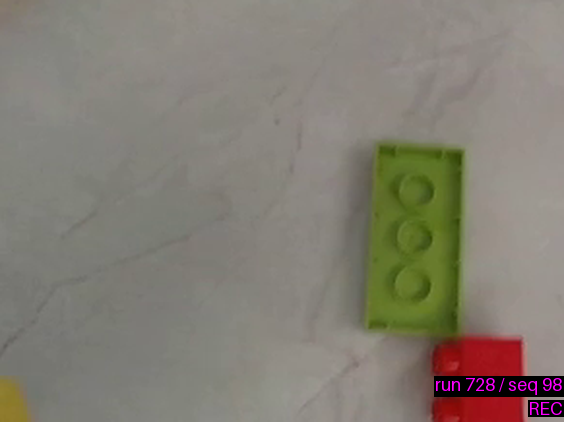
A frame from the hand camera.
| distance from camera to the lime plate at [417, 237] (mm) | 257 |
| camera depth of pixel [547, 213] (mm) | 264 |
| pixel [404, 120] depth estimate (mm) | 274 |
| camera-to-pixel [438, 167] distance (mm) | 260 |
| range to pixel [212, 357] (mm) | 264 |
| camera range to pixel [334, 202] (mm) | 270 |
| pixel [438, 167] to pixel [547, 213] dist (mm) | 44 |
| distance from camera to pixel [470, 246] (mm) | 264 |
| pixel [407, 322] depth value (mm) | 252 |
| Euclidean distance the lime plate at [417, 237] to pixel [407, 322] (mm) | 28 |
